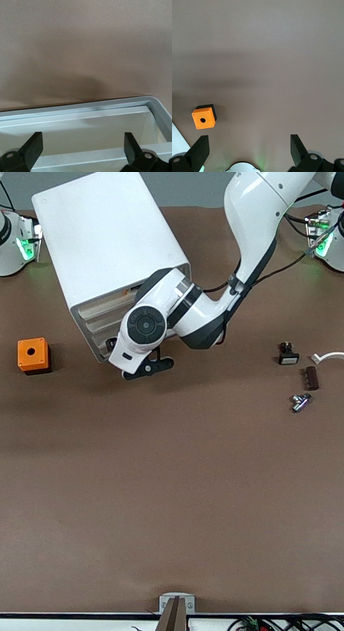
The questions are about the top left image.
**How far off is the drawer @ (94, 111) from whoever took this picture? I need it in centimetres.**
Maybe 20.4cm.

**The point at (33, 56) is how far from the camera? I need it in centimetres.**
Depth: 17.6cm.

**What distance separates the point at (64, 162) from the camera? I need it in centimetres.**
13.2cm from the camera.

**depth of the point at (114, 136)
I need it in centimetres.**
Its depth is about 23.4cm.

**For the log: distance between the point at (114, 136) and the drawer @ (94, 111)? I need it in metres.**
Just about 0.068m.

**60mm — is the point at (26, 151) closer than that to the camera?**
No.

